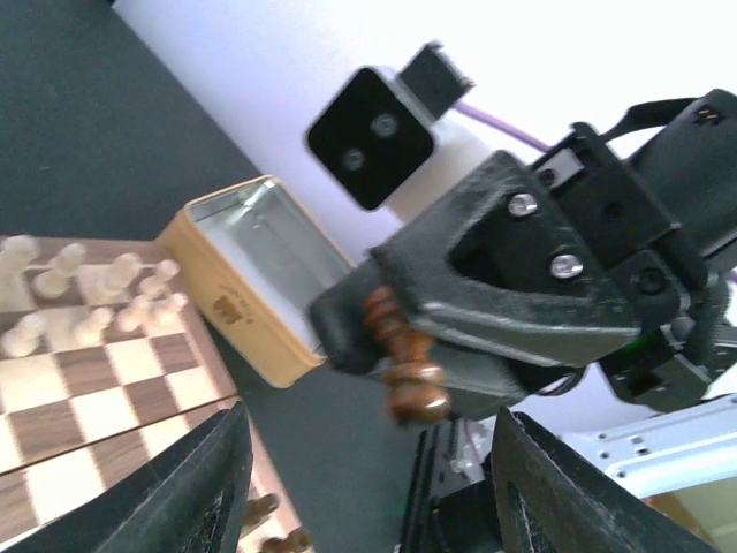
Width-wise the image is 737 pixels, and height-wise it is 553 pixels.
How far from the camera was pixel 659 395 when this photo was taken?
23.0 cm

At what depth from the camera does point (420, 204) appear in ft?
0.584

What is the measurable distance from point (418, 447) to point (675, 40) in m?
0.551

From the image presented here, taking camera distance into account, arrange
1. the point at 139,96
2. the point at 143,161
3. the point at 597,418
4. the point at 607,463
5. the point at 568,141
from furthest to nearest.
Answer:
the point at 597,418
the point at 139,96
the point at 143,161
the point at 607,463
the point at 568,141

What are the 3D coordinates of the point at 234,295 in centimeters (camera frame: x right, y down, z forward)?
(-11.5, 1.3, 38.3)

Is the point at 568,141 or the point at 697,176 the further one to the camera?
the point at 697,176

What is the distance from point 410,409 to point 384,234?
0.601m

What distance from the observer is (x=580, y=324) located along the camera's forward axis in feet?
0.353

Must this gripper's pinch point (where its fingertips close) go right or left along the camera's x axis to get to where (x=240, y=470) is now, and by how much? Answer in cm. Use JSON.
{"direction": "left", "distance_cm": 2.6}

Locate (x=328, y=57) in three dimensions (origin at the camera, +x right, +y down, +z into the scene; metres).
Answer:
(-0.056, -0.300, 0.606)

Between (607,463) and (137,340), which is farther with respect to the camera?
(607,463)

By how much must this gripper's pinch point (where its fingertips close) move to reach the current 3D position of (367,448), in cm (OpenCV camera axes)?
(-0.3, 13.9, 36.4)

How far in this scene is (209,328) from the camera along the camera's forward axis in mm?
394

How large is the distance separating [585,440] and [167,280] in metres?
0.376

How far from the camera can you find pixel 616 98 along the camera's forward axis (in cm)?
54.4

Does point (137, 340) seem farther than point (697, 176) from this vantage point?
Yes

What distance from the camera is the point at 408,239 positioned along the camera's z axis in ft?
0.290

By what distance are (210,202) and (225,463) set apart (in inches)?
15.36

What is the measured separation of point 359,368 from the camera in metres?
0.093

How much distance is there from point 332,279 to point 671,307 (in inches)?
18.09

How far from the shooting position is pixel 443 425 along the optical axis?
0.586 m

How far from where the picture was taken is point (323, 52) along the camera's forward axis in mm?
606

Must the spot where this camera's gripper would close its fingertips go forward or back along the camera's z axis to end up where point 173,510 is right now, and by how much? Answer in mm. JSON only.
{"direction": "back", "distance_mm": 34}

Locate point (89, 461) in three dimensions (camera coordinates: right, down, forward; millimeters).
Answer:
(-151, 98, 241)

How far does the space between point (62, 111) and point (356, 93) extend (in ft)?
1.269

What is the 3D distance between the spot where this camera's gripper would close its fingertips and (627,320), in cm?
7.3

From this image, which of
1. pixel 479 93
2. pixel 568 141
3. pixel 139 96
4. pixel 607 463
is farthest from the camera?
pixel 479 93
